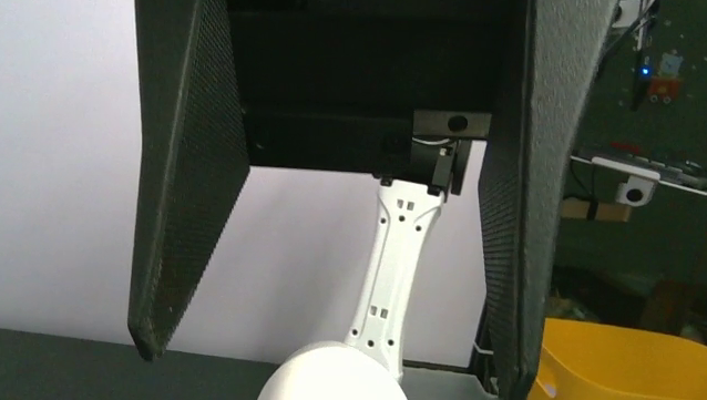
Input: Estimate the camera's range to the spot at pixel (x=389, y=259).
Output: 45.7 cm
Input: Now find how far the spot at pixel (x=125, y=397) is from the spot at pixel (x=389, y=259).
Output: 39.7 cm
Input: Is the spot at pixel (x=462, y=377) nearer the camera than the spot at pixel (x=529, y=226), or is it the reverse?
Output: The spot at pixel (x=529, y=226)
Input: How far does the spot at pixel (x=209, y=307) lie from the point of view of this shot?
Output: 73.3 cm
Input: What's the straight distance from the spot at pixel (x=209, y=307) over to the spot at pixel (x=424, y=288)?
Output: 34.0 cm
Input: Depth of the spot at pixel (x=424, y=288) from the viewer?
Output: 77.6 cm
